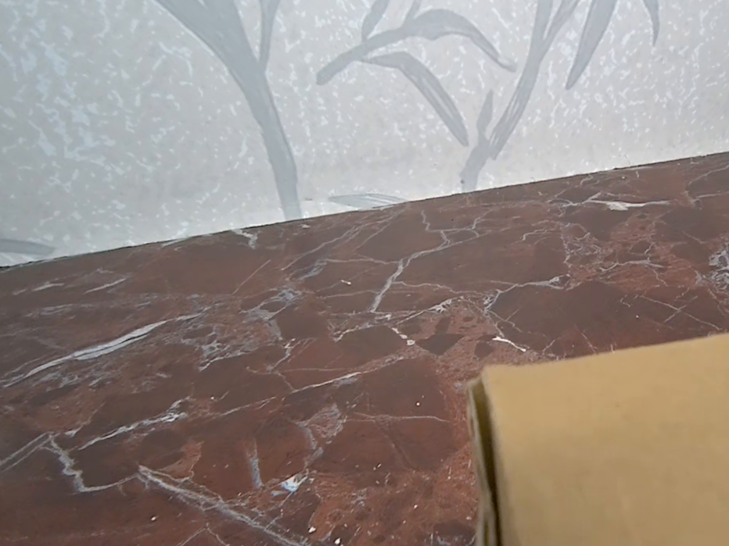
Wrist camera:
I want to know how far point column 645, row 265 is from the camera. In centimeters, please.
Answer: 39.2
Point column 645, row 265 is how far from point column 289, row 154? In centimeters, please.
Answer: 40.1
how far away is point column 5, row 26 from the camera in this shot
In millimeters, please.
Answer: 587
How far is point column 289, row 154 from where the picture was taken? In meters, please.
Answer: 0.629
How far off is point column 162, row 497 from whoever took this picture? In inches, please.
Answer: 12.2
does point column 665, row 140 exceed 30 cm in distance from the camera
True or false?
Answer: true
